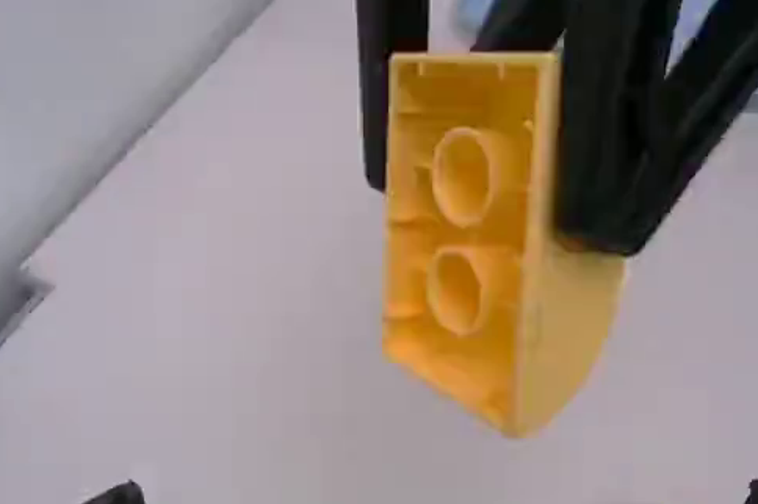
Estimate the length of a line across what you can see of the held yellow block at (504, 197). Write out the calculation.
Actual size ≈ 4.7 cm
Edge pixels: (504, 54), (504, 434)
Size in the image = 434 - 54 = 380 px
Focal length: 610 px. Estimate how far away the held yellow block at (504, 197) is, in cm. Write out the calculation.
Distance = focal length · actual size / size in the image = 610 · 4.7 / 380 = 7.5 cm
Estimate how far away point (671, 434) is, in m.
0.325
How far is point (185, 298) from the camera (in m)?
0.376
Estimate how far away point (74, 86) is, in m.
0.412
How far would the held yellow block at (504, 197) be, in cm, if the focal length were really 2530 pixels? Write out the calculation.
Distance = focal length · actual size / size in the image = 2530 · 4.7 / 380 = 31.3 cm
